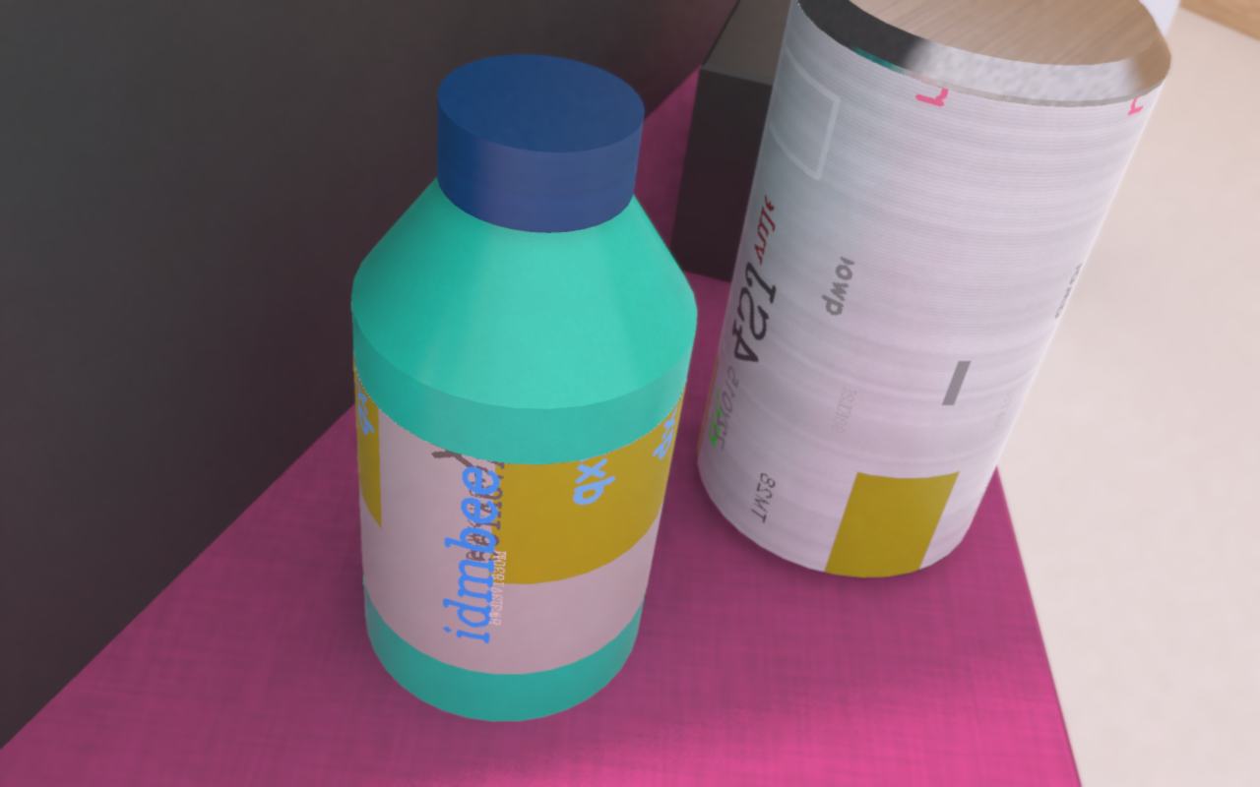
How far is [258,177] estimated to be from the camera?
220 millimetres

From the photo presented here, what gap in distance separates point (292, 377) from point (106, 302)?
0.213 feet

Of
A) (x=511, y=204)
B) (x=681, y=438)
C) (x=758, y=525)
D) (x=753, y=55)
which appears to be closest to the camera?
(x=511, y=204)

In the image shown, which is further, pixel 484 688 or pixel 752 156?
pixel 752 156

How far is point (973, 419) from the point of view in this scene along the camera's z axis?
231 millimetres

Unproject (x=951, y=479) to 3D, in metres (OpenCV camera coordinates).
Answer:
(0.065, 0.018, 0.242)

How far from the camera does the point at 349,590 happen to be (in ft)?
0.802

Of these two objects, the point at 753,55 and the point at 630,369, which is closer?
the point at 630,369

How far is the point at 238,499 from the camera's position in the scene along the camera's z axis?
25.3cm

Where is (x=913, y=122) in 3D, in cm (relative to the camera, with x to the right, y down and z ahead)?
(4.5, -4.4, 19.1)

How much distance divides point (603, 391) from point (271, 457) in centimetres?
11.2

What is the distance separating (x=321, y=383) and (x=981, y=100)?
156 millimetres

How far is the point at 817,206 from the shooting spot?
21.0 centimetres

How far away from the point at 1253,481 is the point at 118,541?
1725 mm

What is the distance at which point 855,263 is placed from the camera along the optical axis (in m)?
0.210

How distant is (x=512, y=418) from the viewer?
175 millimetres

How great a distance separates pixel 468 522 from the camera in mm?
191
